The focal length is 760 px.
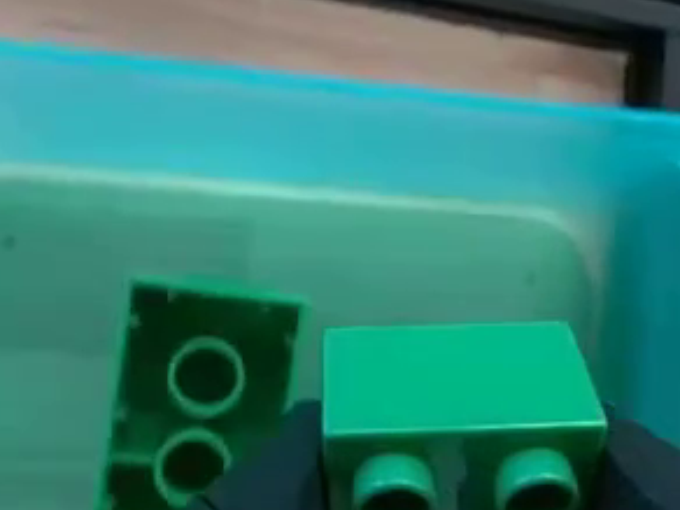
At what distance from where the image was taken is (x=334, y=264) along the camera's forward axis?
7.65 inches

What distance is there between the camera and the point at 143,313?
144 mm

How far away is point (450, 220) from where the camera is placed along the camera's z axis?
20.1cm

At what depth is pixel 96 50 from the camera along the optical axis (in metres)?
0.190

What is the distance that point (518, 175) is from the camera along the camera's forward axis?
0.622 feet

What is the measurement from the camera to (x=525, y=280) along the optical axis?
0.667 feet

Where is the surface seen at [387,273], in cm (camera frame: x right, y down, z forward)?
(1.3, 0.5, 19.6)

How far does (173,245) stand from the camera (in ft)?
0.616

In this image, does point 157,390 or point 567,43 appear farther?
point 567,43

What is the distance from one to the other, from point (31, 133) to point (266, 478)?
0.128m

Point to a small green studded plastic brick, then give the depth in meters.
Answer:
(459, 490), 0.087 meters

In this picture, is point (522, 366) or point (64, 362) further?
point (64, 362)

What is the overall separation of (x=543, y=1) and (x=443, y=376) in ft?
0.449

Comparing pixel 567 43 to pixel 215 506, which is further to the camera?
pixel 567 43

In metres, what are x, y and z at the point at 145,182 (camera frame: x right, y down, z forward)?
(-0.047, -0.017, 0.188)

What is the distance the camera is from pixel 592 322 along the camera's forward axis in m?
0.205

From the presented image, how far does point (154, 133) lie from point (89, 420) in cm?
6.9

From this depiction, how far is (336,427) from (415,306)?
0.114 meters
